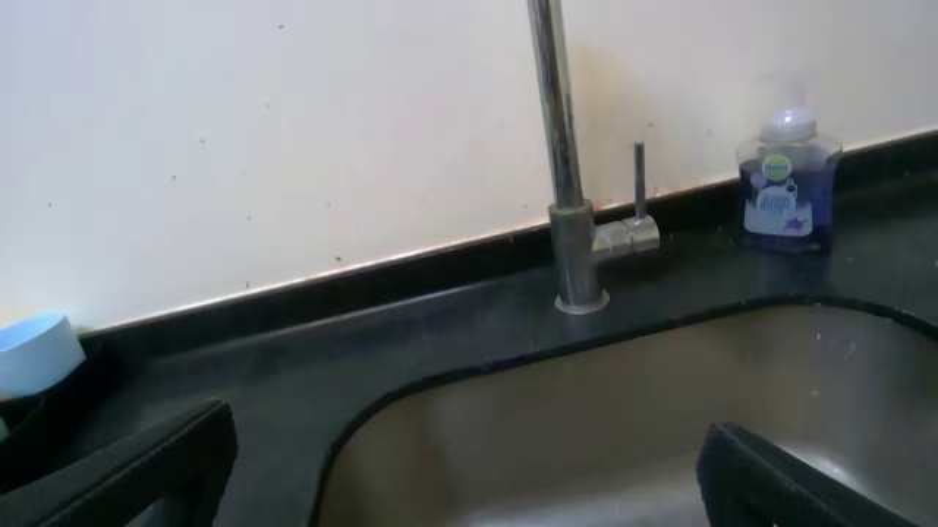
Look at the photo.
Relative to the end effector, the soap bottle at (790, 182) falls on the right.
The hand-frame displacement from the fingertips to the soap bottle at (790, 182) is 261 millimetres right, 50 millimetres down and 311 millimetres forward.
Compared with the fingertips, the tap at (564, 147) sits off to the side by 67 millimetres right.
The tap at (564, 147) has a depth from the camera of 353 millimetres.
